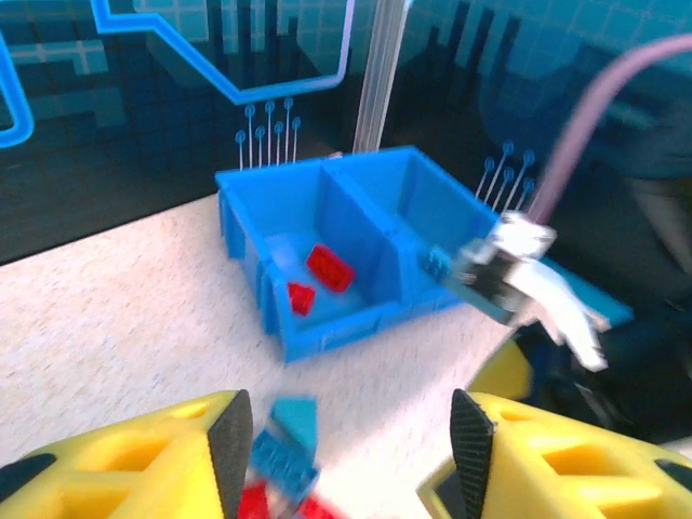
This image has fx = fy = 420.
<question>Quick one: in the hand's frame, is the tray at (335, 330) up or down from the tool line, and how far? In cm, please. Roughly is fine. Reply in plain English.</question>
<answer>The up/down move of the end effector in its own frame that lines it up with the tray at (335, 330) is 19 centimeters down.</answer>
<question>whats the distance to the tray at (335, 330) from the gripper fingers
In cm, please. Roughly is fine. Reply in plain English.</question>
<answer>Measured at the fingertips, my distance to the tray at (335, 330) is 34 centimeters.</answer>
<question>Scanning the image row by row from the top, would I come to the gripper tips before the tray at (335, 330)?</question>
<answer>No.</answer>
